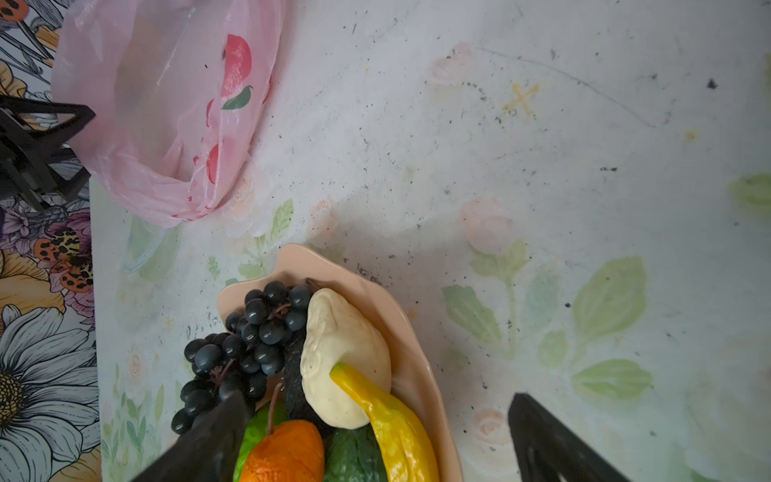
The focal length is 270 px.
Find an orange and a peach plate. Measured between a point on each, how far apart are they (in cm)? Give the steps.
Orange: pixel (287, 457), depth ≈ 16.6 cm
Peach plate: pixel (298, 265), depth ≈ 22.0 cm
Difference in the image plane ≈ 10.9 cm
Depth difference = 22.0 - 16.6 = 5.4 cm
Total distance = sqrt(difference in the image plane^2 + depth difference^2) = sqrt(10.9^2 + 5.4^2) = 12.2 cm
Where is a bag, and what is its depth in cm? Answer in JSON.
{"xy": [167, 66], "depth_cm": 49.2}
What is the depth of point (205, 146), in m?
0.309
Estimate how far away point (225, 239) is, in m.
0.369
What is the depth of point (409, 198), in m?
0.238
